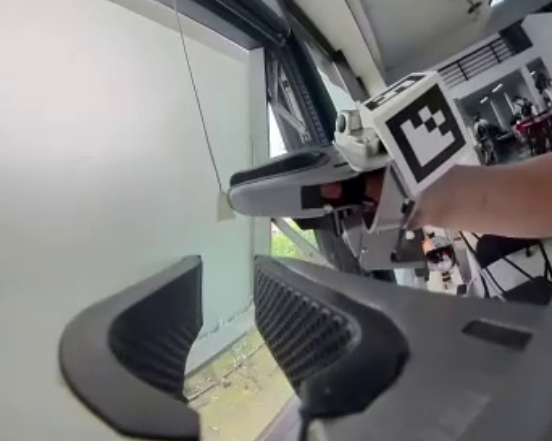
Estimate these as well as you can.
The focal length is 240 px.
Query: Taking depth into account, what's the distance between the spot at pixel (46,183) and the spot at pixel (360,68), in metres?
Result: It's about 3.240 metres.
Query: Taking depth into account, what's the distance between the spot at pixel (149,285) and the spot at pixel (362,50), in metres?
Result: It's about 2.871 metres.
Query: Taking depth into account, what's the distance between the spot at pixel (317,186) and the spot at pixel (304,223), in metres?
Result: It's about 0.056 metres.
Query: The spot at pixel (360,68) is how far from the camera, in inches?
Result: Maybe 101.3 inches.
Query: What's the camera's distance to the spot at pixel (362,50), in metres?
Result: Roughly 2.132 metres from the viewpoint.
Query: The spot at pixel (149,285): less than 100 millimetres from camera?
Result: Yes
